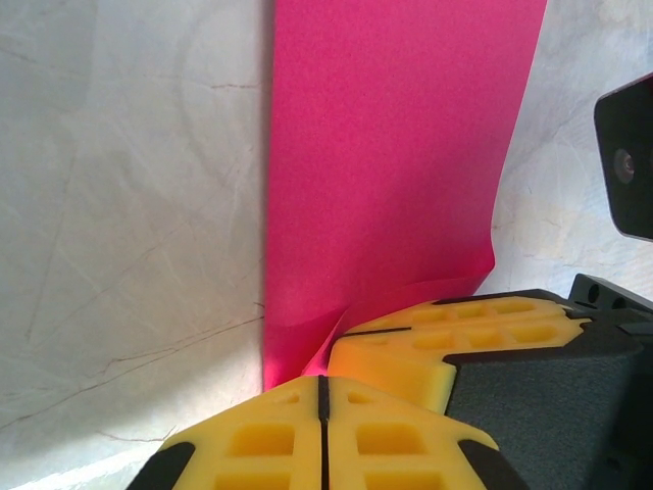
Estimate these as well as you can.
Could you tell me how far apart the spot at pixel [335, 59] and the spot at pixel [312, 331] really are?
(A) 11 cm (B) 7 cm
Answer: B
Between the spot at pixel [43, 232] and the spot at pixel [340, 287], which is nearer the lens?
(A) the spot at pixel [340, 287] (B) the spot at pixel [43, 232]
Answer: B
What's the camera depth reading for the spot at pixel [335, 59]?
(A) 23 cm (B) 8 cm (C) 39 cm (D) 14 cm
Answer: B
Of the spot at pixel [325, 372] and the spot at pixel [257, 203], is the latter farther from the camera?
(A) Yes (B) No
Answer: B
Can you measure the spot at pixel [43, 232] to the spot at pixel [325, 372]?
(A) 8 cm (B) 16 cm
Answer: A
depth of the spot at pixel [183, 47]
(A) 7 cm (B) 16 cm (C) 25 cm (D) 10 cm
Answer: A
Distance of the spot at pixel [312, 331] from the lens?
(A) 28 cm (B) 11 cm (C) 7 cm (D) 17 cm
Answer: B
